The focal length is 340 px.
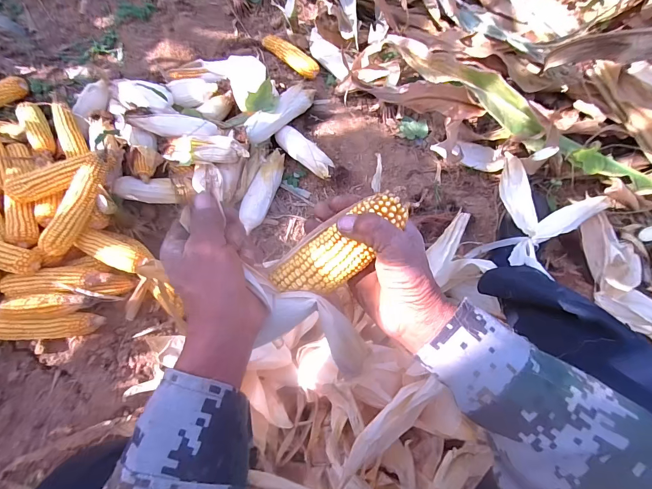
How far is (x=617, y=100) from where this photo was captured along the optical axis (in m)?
0.786

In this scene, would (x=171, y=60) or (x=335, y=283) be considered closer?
(x=335, y=283)

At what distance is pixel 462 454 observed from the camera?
45.1 centimetres

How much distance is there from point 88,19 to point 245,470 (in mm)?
1317

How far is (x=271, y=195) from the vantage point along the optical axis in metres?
0.846

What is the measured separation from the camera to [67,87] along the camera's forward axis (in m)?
0.969

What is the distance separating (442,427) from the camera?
0.494m

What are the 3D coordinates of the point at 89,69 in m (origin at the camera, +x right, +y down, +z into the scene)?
(-0.703, -0.520, 1.008)

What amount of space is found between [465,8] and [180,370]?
113.8 centimetres

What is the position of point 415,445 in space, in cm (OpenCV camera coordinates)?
(14.7, 33.2, 56.0)

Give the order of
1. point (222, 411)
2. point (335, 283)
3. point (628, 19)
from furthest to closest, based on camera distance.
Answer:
1. point (628, 19)
2. point (335, 283)
3. point (222, 411)

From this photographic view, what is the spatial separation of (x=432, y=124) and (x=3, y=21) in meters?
1.340

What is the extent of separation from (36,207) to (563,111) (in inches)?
51.35

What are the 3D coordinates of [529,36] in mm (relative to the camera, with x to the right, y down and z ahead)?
(530, -541, 882)

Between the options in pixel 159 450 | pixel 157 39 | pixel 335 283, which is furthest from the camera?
pixel 157 39

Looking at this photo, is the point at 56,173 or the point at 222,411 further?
the point at 56,173

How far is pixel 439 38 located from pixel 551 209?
571 millimetres

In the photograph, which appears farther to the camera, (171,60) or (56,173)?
(171,60)

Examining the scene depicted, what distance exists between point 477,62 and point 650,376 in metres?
0.875

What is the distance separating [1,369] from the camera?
709 millimetres

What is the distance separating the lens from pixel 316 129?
895 millimetres

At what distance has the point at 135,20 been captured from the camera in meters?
1.021

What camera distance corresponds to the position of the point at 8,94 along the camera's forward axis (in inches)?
36.42
